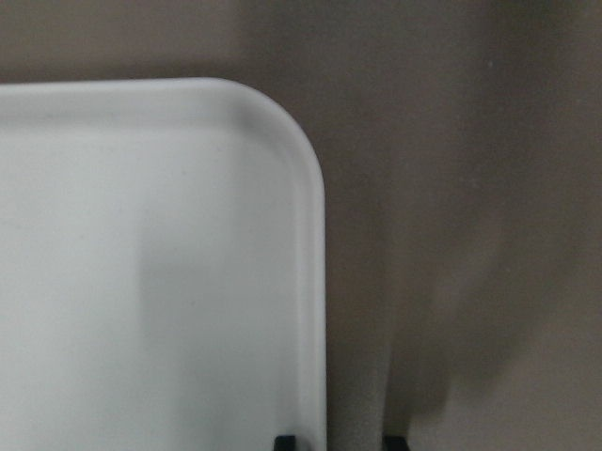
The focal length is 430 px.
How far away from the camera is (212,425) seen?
0.148 metres

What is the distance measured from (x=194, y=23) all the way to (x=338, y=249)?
3.28 inches

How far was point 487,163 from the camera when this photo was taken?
135 millimetres

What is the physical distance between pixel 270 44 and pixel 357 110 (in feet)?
0.110

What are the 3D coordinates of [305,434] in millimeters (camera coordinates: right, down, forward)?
(1, 71, 147)

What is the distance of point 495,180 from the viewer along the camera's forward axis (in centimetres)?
13.6

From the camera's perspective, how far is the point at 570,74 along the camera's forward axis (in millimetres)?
130

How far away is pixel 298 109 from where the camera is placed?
0.445 ft

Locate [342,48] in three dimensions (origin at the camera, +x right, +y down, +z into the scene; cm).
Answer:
(1.2, -5.3, 13.2)

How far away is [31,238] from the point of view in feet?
0.463

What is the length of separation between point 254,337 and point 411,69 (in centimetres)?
9.8

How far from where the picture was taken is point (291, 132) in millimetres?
133

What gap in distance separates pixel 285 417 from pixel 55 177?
0.109 m

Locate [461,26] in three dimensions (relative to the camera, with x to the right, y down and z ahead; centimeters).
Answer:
(4.7, -5.9, 12.9)

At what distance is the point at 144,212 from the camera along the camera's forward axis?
0.462 ft

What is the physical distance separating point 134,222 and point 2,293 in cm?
5.1

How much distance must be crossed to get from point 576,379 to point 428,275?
0.061 meters

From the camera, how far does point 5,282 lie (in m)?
0.143
